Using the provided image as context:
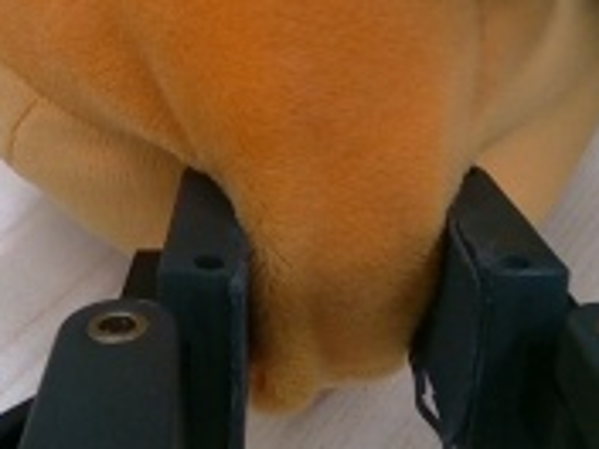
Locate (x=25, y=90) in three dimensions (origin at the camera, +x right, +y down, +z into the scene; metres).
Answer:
(-0.040, -0.020, 0.105)

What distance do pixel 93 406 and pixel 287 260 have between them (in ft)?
0.103

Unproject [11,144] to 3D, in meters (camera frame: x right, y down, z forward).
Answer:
(-0.049, -0.014, 0.123)

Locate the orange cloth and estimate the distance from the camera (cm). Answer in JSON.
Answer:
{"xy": [260, 45], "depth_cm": 8.1}

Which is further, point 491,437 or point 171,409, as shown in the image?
point 491,437

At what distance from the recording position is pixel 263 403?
0.103 m

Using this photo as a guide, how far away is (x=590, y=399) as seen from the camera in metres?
0.068

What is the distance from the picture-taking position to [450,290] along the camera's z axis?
8.5 centimetres

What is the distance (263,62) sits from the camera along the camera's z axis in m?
0.079

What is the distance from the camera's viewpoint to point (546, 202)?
0.502 ft

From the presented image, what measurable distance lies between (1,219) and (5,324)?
26 mm

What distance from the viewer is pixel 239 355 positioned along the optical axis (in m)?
0.078

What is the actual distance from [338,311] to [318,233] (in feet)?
0.036

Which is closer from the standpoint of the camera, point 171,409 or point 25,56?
point 171,409

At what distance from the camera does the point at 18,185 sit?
0.165 m

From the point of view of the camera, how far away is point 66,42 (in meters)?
0.103

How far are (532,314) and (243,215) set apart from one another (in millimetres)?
33
